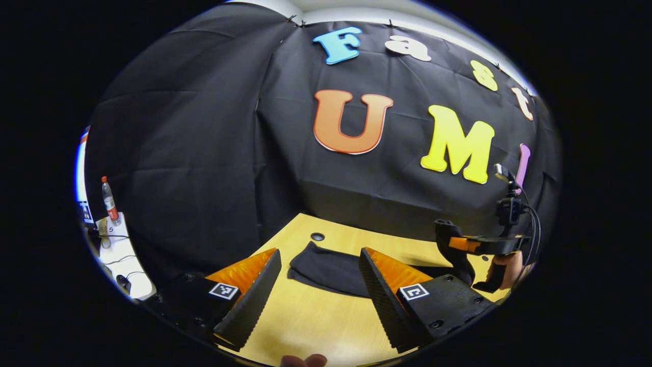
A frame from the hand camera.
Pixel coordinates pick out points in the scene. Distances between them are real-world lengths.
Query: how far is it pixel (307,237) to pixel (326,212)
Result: 164 mm
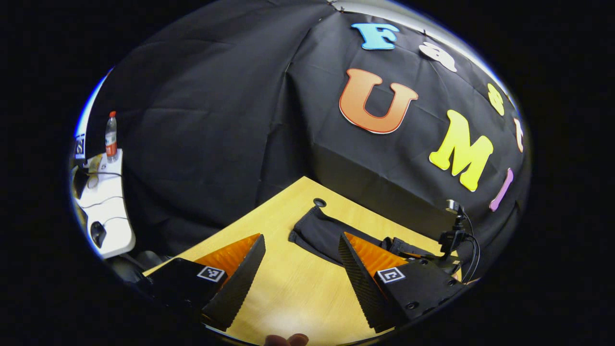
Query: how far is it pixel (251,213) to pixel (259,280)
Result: 238 mm
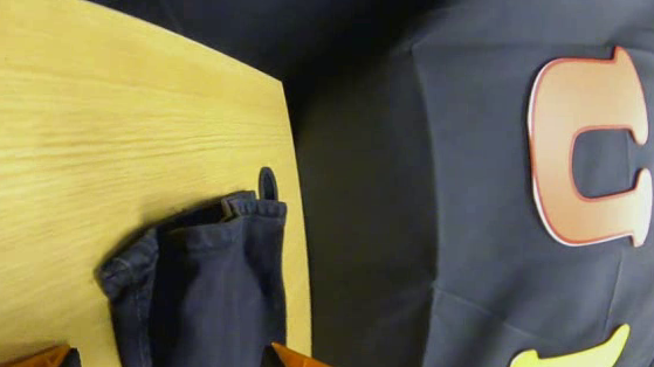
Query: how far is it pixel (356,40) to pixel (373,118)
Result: 118 mm
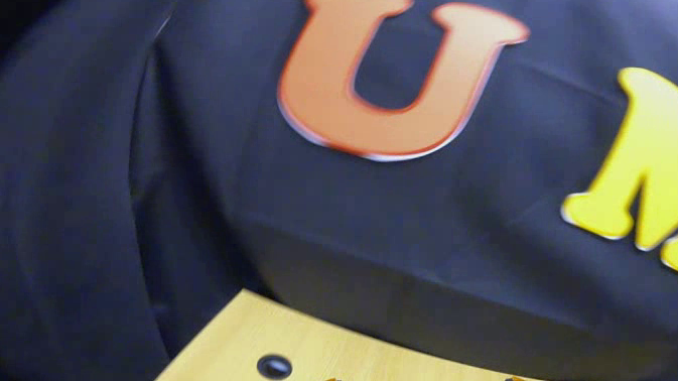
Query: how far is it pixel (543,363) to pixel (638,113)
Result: 512 mm
